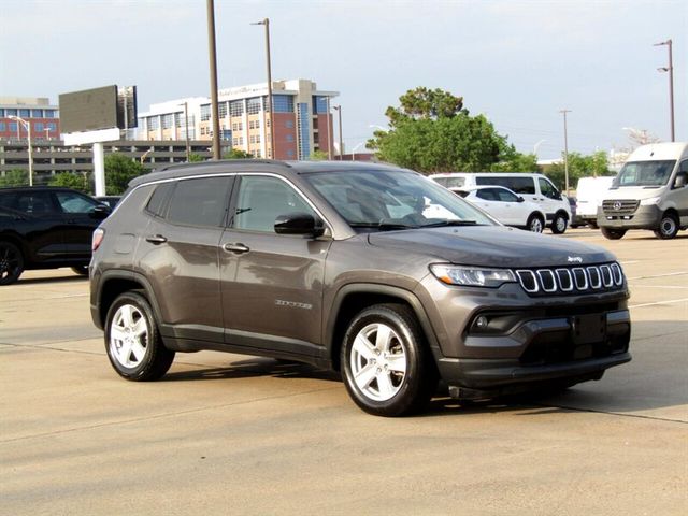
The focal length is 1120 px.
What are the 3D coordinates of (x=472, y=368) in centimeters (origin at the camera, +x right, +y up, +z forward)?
(75, -65, 659)

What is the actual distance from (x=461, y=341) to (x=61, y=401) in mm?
3118

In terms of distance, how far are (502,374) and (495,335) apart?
229mm

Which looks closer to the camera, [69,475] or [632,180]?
[69,475]

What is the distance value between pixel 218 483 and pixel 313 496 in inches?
22.2

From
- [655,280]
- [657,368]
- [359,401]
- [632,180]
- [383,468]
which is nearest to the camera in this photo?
[383,468]

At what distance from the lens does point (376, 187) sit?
25.7 ft

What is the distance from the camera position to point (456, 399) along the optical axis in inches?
298

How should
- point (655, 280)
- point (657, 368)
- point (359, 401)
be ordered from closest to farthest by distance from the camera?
1. point (359, 401)
2. point (657, 368)
3. point (655, 280)

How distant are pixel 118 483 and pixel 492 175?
3283 centimetres

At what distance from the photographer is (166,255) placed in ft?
27.6

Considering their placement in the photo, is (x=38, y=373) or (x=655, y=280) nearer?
(x=38, y=373)

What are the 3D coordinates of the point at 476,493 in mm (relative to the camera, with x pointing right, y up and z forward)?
(613, -1089, 5176)

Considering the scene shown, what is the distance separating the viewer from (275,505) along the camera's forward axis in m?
5.09

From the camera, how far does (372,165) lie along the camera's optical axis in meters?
8.34

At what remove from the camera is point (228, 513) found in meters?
4.99

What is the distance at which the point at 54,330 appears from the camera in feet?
41.1

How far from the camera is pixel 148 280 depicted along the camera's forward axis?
8500mm

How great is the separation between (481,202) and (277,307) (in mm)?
27520

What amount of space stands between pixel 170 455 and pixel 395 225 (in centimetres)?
223

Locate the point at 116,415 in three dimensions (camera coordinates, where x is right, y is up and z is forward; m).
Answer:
(-1.51, -1.04, 7.44)

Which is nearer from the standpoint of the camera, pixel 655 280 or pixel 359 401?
pixel 359 401

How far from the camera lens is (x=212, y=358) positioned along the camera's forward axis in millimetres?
10000
